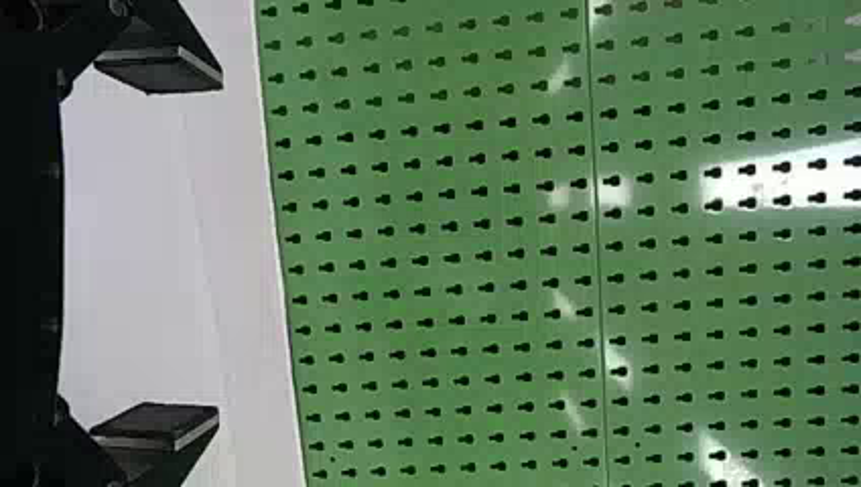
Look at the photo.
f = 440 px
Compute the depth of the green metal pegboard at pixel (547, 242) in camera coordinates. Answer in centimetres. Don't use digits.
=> sixty-seven centimetres
